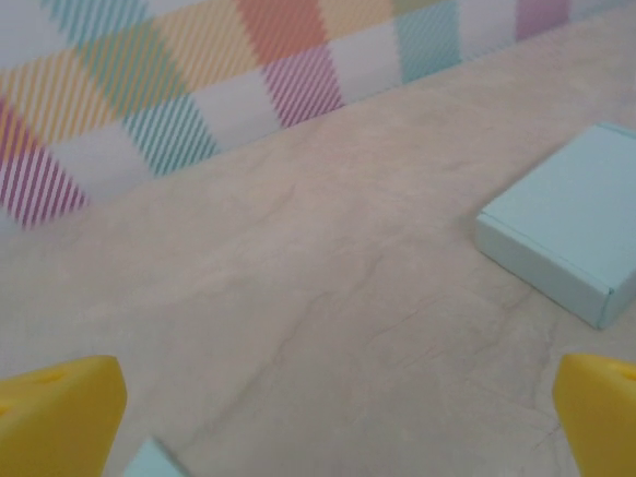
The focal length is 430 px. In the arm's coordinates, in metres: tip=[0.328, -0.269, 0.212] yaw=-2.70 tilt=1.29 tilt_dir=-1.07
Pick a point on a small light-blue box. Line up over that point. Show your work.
Small light-blue box: at (592, 226)
Going straight down, the gripper lands: below the picture
Error right in the picture ≈ 0.149 m
Error up in the picture ≈ 0.165 m
Picture right, in the arm's axes = (cos(yaw), sin(yaw)) = (cos(-2.70), sin(-2.70)) = (-0.904, -0.427)
Picture up, in the arm's axes = (-sin(yaw), cos(yaw)) = (0.427, -0.904)
Move = error right × picture right + error up × picture up = 0.149 × (-0.904, -0.427) + 0.165 × (0.427, -0.904) = (-0.064, -0.213) m
Target = tip + move = (0.328, -0.269) + (-0.064, -0.213) = (0.264, -0.482) m
Distance to move = √((-0.064)² + (-0.213)²) = 0.222 m
Lined up to begin with (within 0.02 m)? 0.222 ≥ 0.02, so no
